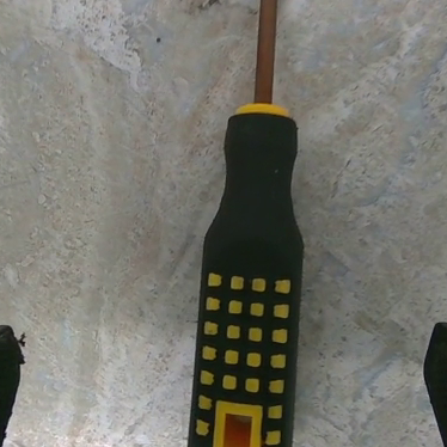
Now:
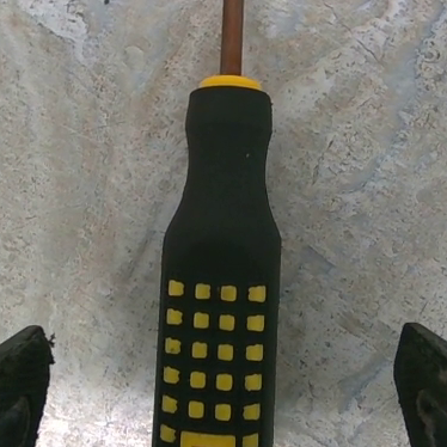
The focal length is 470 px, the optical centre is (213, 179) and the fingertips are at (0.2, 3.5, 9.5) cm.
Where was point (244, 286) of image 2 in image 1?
[272, 279]
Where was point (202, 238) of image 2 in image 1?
[237, 238]
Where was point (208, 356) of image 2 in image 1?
[240, 337]
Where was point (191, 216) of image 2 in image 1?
[228, 220]
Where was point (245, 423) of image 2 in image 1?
[271, 395]
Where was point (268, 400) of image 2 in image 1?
[290, 378]
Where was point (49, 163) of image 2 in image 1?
[106, 175]
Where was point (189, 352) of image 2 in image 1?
[225, 333]
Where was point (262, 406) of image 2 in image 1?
[285, 382]
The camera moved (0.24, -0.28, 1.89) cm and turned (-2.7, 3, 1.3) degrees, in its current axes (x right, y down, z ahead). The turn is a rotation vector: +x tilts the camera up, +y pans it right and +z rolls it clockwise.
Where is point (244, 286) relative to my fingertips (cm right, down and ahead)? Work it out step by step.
In image 1: (272, 279)
Lens distortion: small
With the camera's turn undone = (272, 279) rotated by (2.7, -3, -1.3) degrees = (249, 255)
Disparity in y = 255 - 286 = -31 px
Pixels from centre = 255 - 179 = 76 px
Depth = (focal length × move down - pixels from centre × move ahead) / disparity = (470 × (-0.28) - 76 × 1.89) / (-31) = (-131.6 - 143.64) / (-31) = -275.24 / (-31) = 8.9 cm
Right of the camera = (x - centre x) × depth / focal length = (244 - 213) × 8.9 / 470 = 0.6 cm
Down from the camera = (y - centre y) × depth / focal length = (286 - 179) × 8.9 / 470 = 2.0 cm
Offset = (right, down, depth) - fingertips = (0.6, 2.0, 8.9) - (0.2, 3.5, 9.5) = (0.4, -1.5, -0.6) cm
Between the fingers? maybe
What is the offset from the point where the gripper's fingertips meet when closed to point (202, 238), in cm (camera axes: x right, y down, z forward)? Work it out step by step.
In image 1: (237, 238)
Lens distortion: small
With the camera's turn undone = (237, 238) rotated by (2.7, -3, -1.3) degrees = (213, 215)
Disparity in y = 215 - 238 = -23 px
Pixels from centre = 215 - 179 = 36 px
Depth = (focal length × move down - pixels from centre × move ahead) / disparity = (470 × (-0.28) - 36 × 1.89) / (-23) = (-131.6 - 68.04) / (-23) = -199.64 / (-23) = 8.7 cm
Right of the camera = (x - centre x) × depth / focal length = (202 - 213) × 8.7 / 470 = -0.2 cm
Down from the camera = (y - centre y) × depth / focal length = (238 - 179) × 8.7 / 470 = 1.1 cm
Offset = (right, down, depth) - fingertips = (-0.2, 1.1, 8.7) - (0.2, 3.5, 9.5) = (-0.4, -2.4, -0.8) cm
Between the fingers? no
